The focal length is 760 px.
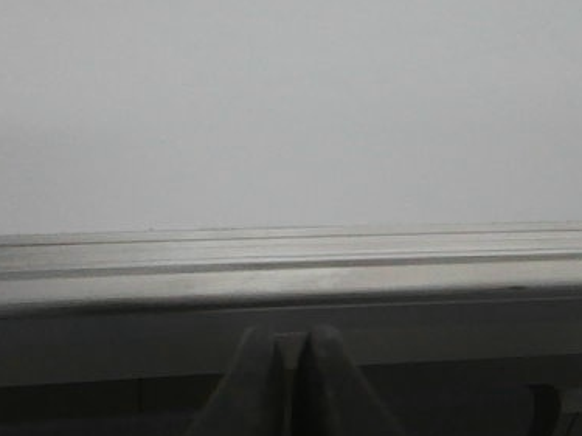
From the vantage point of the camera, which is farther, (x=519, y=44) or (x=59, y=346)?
(x=519, y=44)

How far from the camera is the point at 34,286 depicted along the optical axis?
0.621ft

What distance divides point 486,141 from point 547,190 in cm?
2.2

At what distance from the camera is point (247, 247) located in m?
0.200

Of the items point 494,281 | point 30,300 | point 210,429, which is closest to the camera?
point 210,429

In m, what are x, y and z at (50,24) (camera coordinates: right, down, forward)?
(-0.061, -0.050, 0.194)

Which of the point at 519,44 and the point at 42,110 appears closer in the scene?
the point at 42,110

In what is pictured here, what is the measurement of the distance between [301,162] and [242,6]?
1.76 inches

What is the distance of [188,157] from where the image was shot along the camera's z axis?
19.9 centimetres

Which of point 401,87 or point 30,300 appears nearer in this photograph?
point 30,300

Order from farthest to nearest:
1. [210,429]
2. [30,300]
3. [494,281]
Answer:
1. [494,281]
2. [30,300]
3. [210,429]

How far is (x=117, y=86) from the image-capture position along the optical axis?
196 mm

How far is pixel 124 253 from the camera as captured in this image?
19.5 centimetres

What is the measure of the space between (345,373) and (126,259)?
0.359ft

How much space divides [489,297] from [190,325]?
0.080m

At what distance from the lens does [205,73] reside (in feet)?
0.657

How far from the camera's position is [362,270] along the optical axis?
0.202 metres

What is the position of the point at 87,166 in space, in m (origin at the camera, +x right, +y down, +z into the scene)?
(-0.052, -0.013, 0.194)

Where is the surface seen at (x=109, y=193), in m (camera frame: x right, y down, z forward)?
(-0.046, -0.006, 0.195)

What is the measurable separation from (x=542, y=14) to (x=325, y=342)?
15.0 centimetres

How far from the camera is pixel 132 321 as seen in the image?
194mm

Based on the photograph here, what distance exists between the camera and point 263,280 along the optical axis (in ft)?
0.651
